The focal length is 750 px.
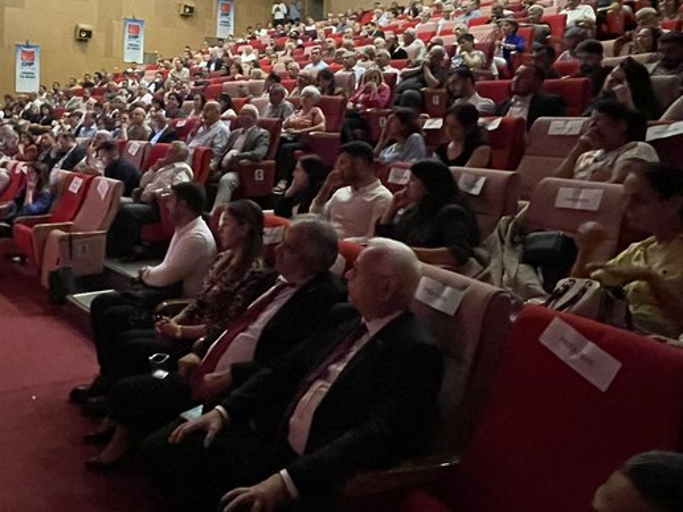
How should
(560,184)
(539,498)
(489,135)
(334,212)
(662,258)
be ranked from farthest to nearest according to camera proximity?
(489,135) → (334,212) → (560,184) → (662,258) → (539,498)

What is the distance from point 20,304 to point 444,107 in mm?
2586

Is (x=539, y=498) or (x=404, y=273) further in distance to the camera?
(x=404, y=273)

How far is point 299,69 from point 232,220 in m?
5.17

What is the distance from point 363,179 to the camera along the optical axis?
298cm

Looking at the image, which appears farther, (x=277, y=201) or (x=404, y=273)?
(x=277, y=201)

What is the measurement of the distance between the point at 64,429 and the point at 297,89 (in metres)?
4.35

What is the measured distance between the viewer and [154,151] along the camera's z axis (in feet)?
16.1

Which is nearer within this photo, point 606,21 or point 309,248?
point 309,248

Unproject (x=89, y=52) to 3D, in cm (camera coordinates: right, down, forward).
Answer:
(-429, -345, 1194)

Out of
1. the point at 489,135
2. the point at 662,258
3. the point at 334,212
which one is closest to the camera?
the point at 662,258

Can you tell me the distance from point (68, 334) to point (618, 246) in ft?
7.39

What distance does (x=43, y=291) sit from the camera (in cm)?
400

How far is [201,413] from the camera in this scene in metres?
1.88

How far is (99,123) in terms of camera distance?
6.59 metres

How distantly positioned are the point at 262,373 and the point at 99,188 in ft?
8.24

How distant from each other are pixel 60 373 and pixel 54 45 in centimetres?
1020

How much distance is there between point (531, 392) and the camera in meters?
1.35

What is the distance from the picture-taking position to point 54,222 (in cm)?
407

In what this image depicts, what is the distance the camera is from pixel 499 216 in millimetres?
2787

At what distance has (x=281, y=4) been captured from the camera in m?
14.0

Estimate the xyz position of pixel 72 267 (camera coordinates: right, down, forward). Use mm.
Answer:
(-1354, 67, 3646)

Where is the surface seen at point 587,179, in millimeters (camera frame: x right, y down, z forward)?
(789, -278, 2722)
